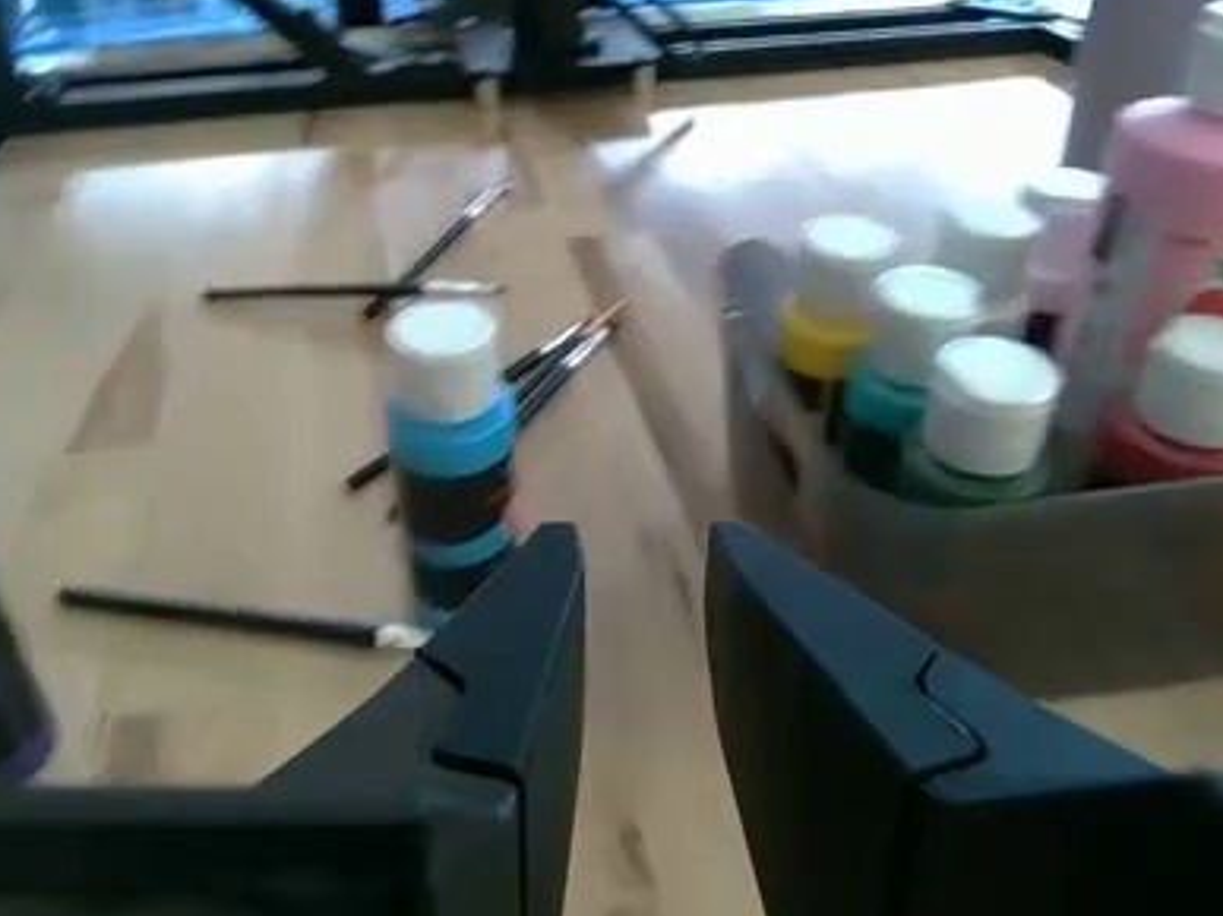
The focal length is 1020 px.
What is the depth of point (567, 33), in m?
0.686
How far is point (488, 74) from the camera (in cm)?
67.0
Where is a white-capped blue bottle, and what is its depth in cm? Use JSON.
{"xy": [453, 424], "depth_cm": 25.9}
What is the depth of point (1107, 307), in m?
0.274
